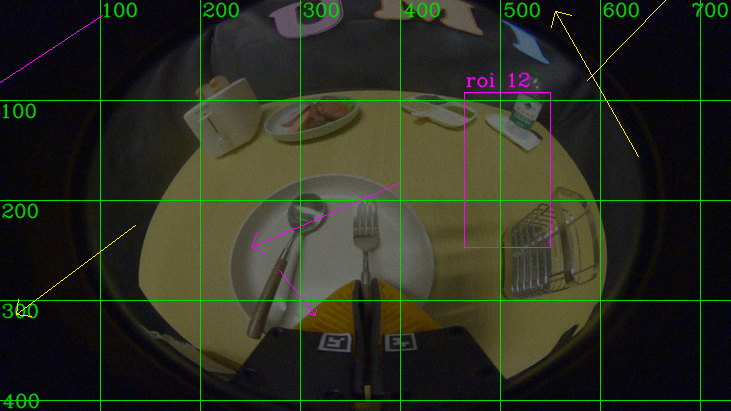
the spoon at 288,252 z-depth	7.5 inches
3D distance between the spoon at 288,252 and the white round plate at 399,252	4.8 inches
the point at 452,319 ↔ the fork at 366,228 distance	6.1 inches
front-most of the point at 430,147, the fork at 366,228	the fork at 366,228
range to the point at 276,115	14.1 inches
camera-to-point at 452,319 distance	6.1 inches
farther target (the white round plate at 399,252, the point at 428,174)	the point at 428,174
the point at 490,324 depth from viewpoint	5.6 inches
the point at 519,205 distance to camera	8.7 inches
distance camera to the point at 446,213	8.9 inches
